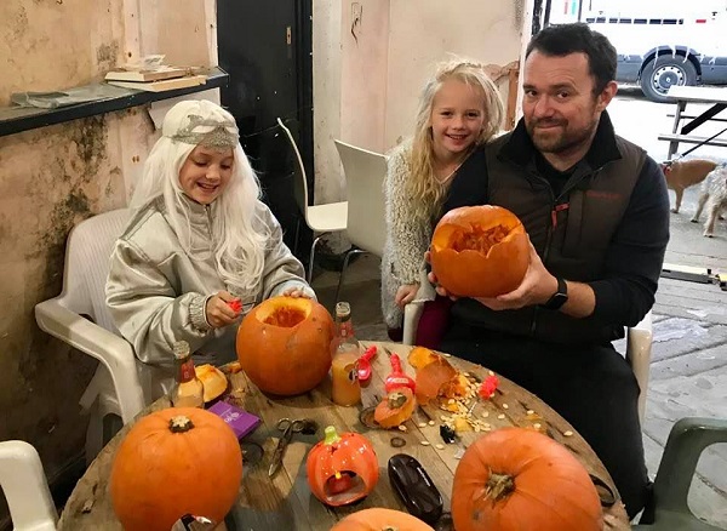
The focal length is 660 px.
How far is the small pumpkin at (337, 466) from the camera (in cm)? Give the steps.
Edge pixels: (333, 425), (333, 507)
Physical size ~ 14.6 cm
Size in pixels = 507 - 425 = 82 px
Distance from the camera = focal length * physical size / size in pixels = 660 * 14.6 / 82 = 117.5 cm
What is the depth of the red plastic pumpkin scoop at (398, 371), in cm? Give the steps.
Edge pixels: (396, 353), (396, 389)
Physical size ~ 8.2 cm
Size in pixels = 389 - 353 = 36 px
Distance from the camera = focal length * physical size / size in pixels = 660 * 8.2 / 36 = 150.3 cm
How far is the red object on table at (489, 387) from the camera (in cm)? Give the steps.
Edge pixels: (496, 375), (481, 398)
Physical size ~ 6.4 cm
Size in pixels = sqrt((496 - 481)**2 + (398 - 375)**2) = 27 px
Distance from the camera = focal length * physical size / size in pixels = 660 * 6.4 / 27 = 156.4 cm
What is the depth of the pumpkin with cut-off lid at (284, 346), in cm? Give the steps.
Edge pixels: (284, 296), (284, 396)
Physical size ~ 22.1 cm
Size in pixels = 396 - 296 = 100 px
Distance from the camera = focal length * physical size / size in pixels = 660 * 22.1 / 100 = 145.9 cm
